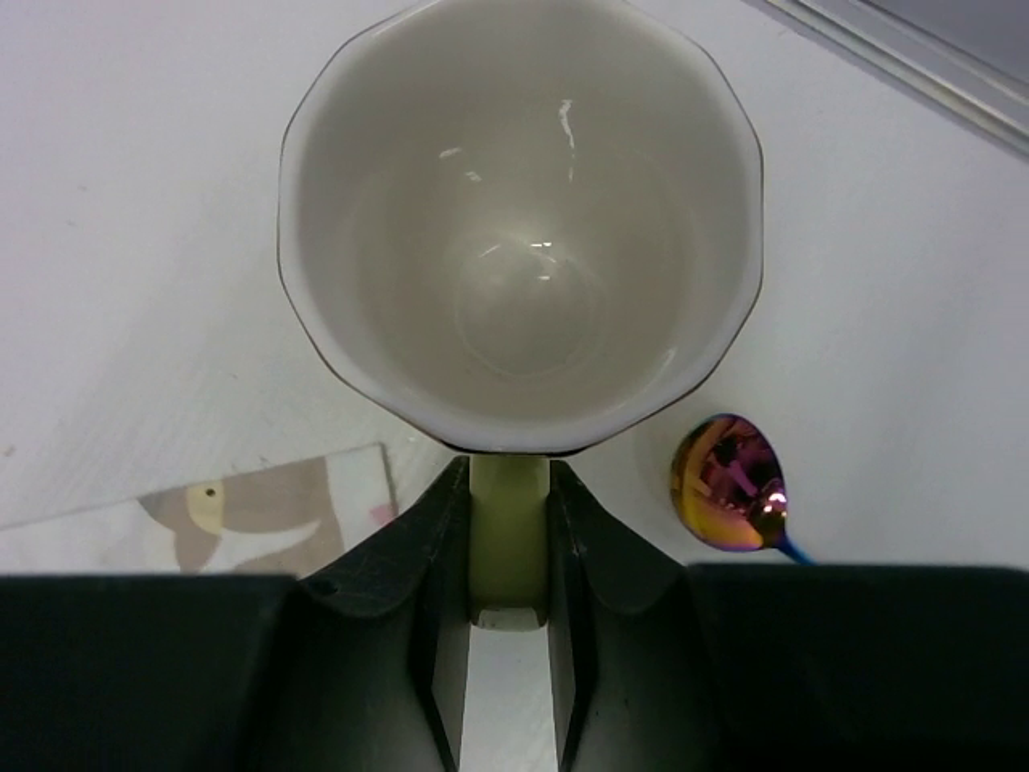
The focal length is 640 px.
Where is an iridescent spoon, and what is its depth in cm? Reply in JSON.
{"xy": [727, 473], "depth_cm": 18.8}
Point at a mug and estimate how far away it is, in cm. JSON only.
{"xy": [520, 184], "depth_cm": 14.1}
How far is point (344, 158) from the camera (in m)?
0.118
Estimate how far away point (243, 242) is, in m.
0.217
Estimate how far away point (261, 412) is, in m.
0.211
